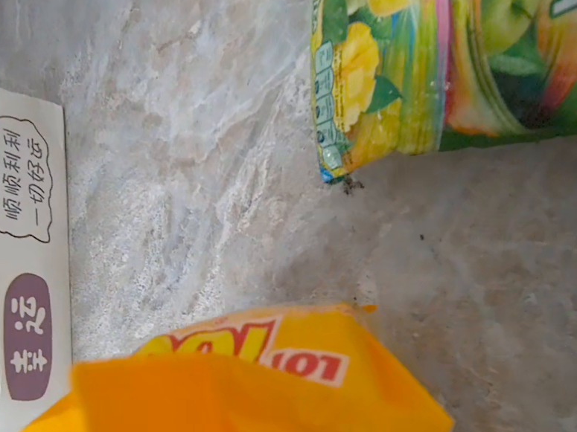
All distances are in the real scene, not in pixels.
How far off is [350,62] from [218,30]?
11.0cm

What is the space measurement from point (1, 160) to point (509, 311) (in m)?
0.292

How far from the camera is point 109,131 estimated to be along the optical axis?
0.322 meters

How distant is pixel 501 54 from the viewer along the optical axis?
15.8 centimetres

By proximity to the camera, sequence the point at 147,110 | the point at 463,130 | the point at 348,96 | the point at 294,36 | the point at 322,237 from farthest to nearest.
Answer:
the point at 147,110 → the point at 294,36 → the point at 322,237 → the point at 348,96 → the point at 463,130

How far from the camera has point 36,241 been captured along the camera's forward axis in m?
0.309

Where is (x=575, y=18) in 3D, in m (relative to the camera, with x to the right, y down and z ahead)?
(0.073, -0.045, 0.152)

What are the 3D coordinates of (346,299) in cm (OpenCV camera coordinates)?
(2.3, 3.3, 20.5)

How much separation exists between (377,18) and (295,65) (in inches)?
2.57

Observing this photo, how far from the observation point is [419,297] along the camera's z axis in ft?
0.620

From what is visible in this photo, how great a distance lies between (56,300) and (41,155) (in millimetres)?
91

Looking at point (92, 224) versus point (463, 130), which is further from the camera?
point (92, 224)

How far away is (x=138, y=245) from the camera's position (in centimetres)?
29.0

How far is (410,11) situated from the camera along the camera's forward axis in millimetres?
175

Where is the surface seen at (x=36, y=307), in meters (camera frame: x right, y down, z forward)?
(-0.157, 0.053, 0.295)

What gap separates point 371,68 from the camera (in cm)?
18.3

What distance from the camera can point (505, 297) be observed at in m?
0.173

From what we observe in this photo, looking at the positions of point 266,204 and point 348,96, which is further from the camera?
point 266,204

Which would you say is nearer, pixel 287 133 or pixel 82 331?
pixel 287 133

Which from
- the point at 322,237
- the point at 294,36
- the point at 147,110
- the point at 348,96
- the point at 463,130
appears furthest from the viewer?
the point at 147,110

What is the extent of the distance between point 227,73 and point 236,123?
0.025 metres

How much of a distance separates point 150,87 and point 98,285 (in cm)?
11.5

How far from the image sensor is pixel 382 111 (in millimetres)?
180
